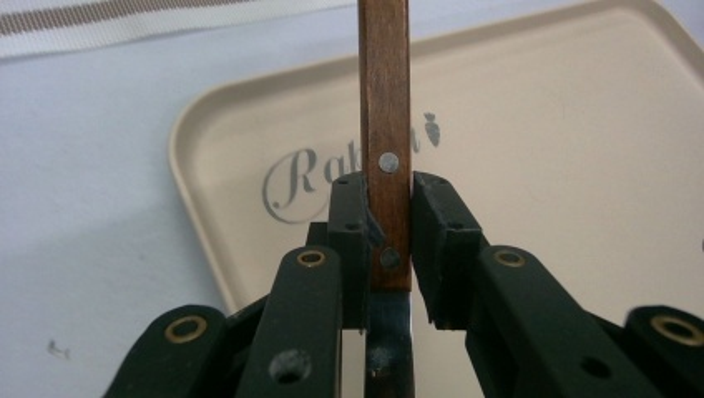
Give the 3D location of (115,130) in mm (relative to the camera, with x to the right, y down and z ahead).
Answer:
(-98, -29, 149)

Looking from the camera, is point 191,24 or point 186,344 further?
point 191,24

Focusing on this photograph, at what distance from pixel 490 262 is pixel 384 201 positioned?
3.3 centimetres

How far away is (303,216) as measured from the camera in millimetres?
154

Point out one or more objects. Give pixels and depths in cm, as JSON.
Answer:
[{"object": "brown wooden handle", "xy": [384, 125], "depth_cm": 9.4}]

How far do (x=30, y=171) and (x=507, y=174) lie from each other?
0.21m

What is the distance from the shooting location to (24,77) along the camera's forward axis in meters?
0.15

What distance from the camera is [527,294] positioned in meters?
0.06

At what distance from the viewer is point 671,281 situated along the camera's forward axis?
0.19 meters

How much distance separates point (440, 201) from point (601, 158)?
0.18 metres

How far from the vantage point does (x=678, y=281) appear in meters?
0.19

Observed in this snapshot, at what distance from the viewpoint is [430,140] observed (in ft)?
0.61

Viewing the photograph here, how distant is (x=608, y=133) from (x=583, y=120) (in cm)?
1.8

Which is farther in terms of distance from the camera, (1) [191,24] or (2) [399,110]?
(1) [191,24]

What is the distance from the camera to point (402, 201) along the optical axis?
0.10 meters

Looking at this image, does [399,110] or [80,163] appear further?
[80,163]

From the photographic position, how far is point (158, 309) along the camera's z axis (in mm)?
129

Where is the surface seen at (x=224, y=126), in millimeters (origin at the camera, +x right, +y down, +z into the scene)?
(-56, -32, 159)
